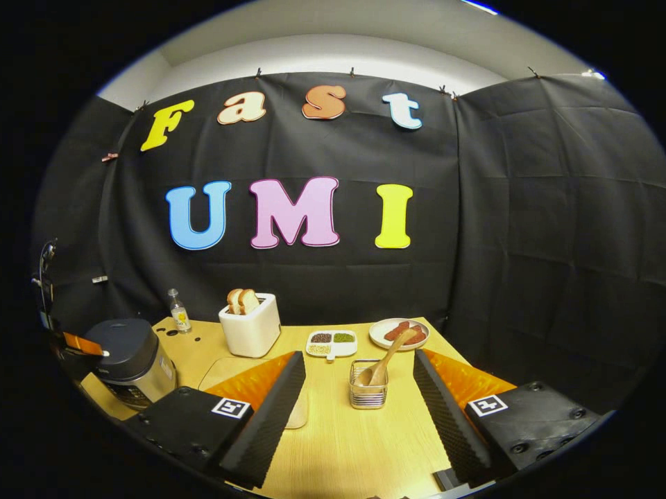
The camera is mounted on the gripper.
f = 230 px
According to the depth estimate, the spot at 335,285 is 35.8 inches from the camera.
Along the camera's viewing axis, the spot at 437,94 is 37.0 inches out.
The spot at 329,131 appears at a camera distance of 33.4 inches.
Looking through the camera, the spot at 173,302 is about 25.9 inches away.
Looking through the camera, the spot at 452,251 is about 39.5 inches away.
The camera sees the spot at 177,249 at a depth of 30.8 inches.
